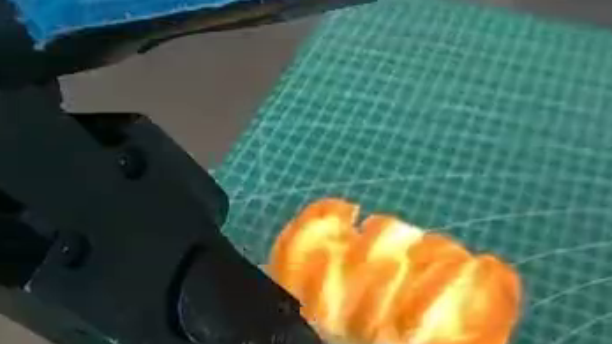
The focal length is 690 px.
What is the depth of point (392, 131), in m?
0.409
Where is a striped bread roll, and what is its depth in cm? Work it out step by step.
Position in the image: (395, 293)
Opposite edges: (272, 251), (509, 336)
Size in pixels = √((509 - 272)² + (336 - 251)²) = 252 px
Physical size ≈ 10.9 cm
Depth = focal length × physical size / size in pixels = 690 × 10.9 / 252 = 29.8 cm
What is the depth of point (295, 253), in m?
0.304
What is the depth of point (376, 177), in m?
0.387
